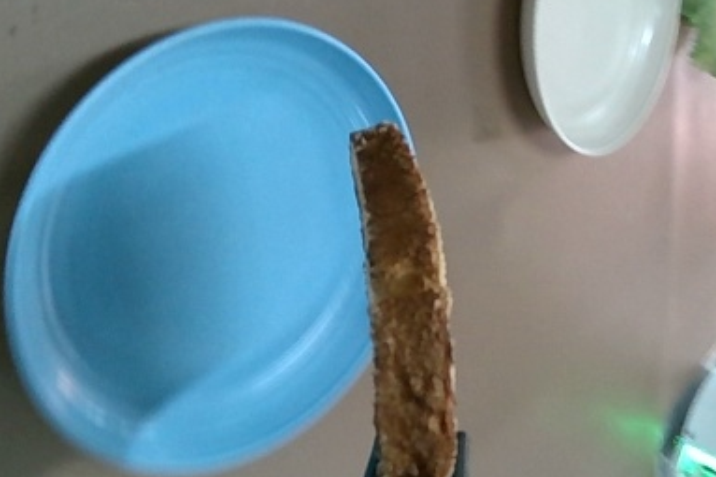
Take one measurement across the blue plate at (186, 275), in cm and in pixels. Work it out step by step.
Real span ~ 19.6 cm
Edge pixels: (160, 471), (236, 19)
Span in pixels = sqrt((236 - 160)**2 + (471 - 19)**2) = 458 px
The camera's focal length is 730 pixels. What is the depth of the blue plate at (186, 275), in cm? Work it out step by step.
Depth = focal length * real span / span in pixels = 730 * 19.6 / 458 = 31.2 cm
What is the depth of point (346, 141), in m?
0.38
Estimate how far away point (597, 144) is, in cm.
55.9
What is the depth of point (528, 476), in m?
0.63
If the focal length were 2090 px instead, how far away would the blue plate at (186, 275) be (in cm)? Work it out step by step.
Depth = focal length * real span / span in pixels = 2090 * 19.6 / 458 = 89.4 cm
